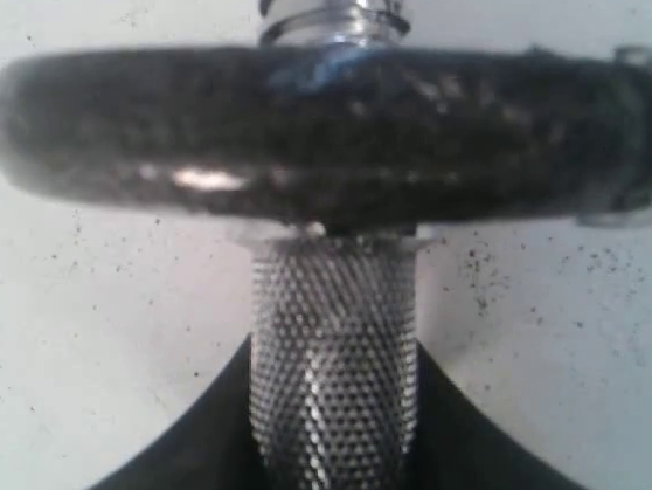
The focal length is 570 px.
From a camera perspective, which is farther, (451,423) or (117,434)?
(117,434)

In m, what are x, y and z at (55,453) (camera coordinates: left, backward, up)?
(0.065, -0.141, -0.050)

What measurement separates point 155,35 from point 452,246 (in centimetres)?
8.4

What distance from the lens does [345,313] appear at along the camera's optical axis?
7.7 centimetres

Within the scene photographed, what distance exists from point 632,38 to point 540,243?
0.163ft

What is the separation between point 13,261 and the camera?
141mm

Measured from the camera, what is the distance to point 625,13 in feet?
0.415

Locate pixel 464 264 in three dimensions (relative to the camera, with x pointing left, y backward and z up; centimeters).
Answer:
(-3.1, -12.8, -0.4)

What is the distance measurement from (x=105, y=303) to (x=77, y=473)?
0.041 metres

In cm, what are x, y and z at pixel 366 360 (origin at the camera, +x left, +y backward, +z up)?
(-0.5, -7.7, -1.5)

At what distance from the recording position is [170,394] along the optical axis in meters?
0.136

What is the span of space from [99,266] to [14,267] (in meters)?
0.022

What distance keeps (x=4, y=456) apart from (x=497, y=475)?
12.5cm

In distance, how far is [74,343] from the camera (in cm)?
13.8

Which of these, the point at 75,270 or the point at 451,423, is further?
the point at 75,270

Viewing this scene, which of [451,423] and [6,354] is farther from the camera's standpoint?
[6,354]

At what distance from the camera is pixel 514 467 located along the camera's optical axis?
0.069m

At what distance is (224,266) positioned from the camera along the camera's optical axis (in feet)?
0.440

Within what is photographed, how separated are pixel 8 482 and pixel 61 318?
0.137 ft

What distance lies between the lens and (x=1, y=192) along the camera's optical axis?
0.142m

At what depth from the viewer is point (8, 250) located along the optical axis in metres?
0.141
